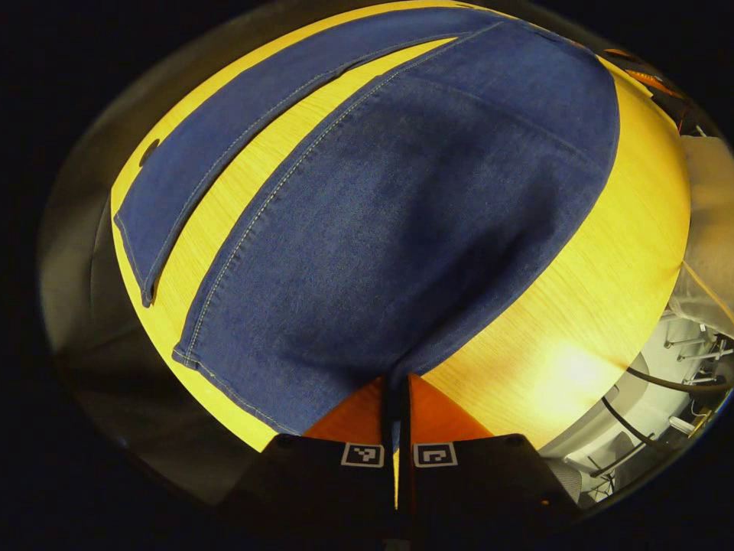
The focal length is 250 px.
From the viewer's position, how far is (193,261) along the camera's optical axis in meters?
0.176

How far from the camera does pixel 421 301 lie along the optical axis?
0.134 meters

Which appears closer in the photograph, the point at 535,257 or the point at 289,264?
the point at 535,257

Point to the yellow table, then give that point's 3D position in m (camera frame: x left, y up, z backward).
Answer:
(583,291), at (-0.143, -0.011, -0.116)

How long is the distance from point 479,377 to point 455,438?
76 mm

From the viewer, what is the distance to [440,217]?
0.132 m

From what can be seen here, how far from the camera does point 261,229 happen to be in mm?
156

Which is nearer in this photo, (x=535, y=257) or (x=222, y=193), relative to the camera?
(x=535, y=257)

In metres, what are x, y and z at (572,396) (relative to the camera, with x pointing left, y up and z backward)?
(-0.150, -0.105, -0.113)

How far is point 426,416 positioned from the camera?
0.086 m

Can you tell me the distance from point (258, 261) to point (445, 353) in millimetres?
138

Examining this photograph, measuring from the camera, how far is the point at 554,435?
0.367 ft

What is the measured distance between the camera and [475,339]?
0.428ft

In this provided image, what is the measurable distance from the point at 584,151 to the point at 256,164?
261 millimetres

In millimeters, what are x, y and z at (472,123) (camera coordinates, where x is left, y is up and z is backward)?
(-68, 121, -128)

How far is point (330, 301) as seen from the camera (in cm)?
14.5

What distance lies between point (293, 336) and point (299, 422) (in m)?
0.081
